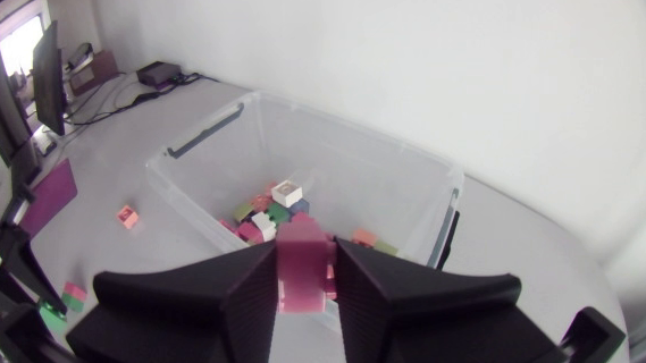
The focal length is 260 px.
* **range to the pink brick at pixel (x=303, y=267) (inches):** 3.7
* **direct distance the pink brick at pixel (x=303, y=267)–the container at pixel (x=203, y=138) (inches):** 9.9
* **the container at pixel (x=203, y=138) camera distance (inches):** 11.3
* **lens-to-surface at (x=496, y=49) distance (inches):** 12.3
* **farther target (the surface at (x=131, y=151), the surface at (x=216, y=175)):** surface at (x=131, y=151)
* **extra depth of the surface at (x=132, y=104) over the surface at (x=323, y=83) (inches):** 4.4
